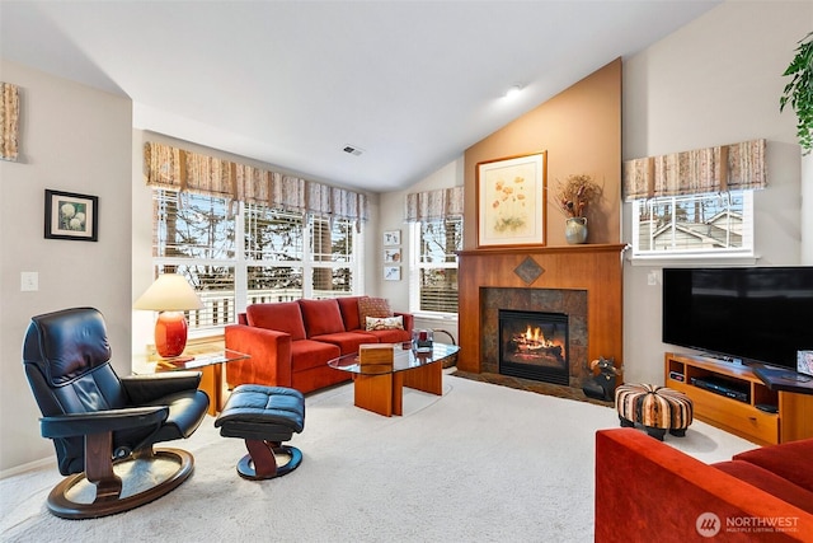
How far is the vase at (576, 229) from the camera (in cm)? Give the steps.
Opposite edges: (576, 217), (576, 244)
Actual size ≈ 28.1 cm
Apparent size = 244 - 217 = 27 px
Focal length ≈ 370 px
Depth = focal length * actual size / apparent size = 370 * 28.1 / 27 = 385.1 cm
